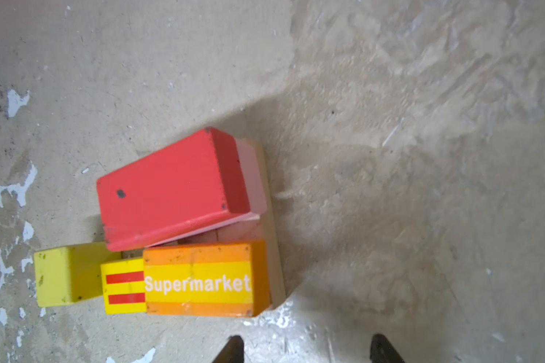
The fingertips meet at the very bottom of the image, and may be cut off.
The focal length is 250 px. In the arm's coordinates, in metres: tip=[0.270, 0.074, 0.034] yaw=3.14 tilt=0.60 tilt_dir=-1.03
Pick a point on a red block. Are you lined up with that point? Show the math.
Red block: pixel (171, 190)
Spot straight below the gripper: (320, 325)
Error right in the picture ~ -0.041 m
Error up in the picture ~ 0.057 m
Picture right, in the arm's axes = (cos(yaw), sin(yaw)) = (cos(3.14), sin(3.14)) = (-1.000, 0.002)
Picture up, in the arm's axes = (-sin(yaw), cos(yaw)) = (-0.002, -1.000)
Move = error right * picture right + error up * picture up = -0.041 * (-1.000, 0.002) + 0.057 * (-0.002, -1.000) = (0.041, -0.057) m
New position = tip + move = (0.270, 0.074) + (0.041, -0.057) = (0.311, 0.017) m
Length of the move = sqrt(0.041**2 + (-0.057)**2) = 0.070 m
Lined up (within 0.02 m)? 0.070 >= 0.02, so no
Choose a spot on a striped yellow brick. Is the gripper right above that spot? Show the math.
Striped yellow brick: pixel (125, 287)
Spot straight below the gripper: (320, 325)
Error right in the picture ~ -0.107 m
Error up in the picture ~ 0.012 m
Picture right, in the arm's axes = (cos(yaw), sin(yaw)) = (cos(3.14), sin(3.14)) = (-1.000, 0.002)
Picture up, in the arm's axes = (-sin(yaw), cos(yaw)) = (-0.002, -1.000)
Move = error right * picture right + error up * picture up = -0.107 * (-1.000, 0.002) + 0.012 * (-0.002, -1.000) = (0.107, -0.012) m
New position = tip + move = (0.270, 0.074) + (0.107, -0.012) = (0.377, 0.062) m
Length of the move = sqrt(0.107**2 + (-0.012)**2) = 0.108 m
Lined up (within 0.02 m)? 0.108 >= 0.02, so no
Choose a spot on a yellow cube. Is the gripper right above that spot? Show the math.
Yellow cube: pixel (60, 274)
Spot straight below the gripper: (320, 325)
Error right in the picture ~ -0.135 m
Error up in the picture ~ 0.020 m
Picture right, in the arm's axes = (cos(yaw), sin(yaw)) = (cos(3.14), sin(3.14)) = (-1.000, 0.002)
Picture up, in the arm's axes = (-sin(yaw), cos(yaw)) = (-0.002, -1.000)
Move = error right * picture right + error up * picture up = -0.135 * (-1.000, 0.002) + 0.020 * (-0.002, -1.000) = (0.135, -0.020) m
New position = tip + move = (0.270, 0.074) + (0.135, -0.020) = (0.405, 0.054) m
Length of the move = sqrt(0.135**2 + (-0.020)**2) = 0.136 m
Lined up (within 0.02 m)? 0.136 >= 0.02, so no
